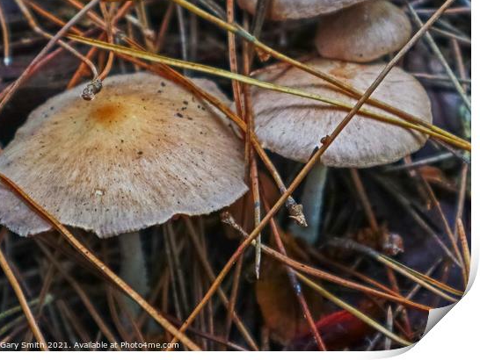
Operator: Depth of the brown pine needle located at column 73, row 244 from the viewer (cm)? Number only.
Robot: 12.4
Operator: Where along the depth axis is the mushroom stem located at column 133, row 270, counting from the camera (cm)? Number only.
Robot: 14.1
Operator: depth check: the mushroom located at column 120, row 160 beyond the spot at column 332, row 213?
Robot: No.
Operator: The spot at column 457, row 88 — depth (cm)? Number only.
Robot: 13.5
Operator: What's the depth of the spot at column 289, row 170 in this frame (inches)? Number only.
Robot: 5.5
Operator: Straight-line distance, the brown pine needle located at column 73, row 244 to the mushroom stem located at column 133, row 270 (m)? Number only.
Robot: 0.020
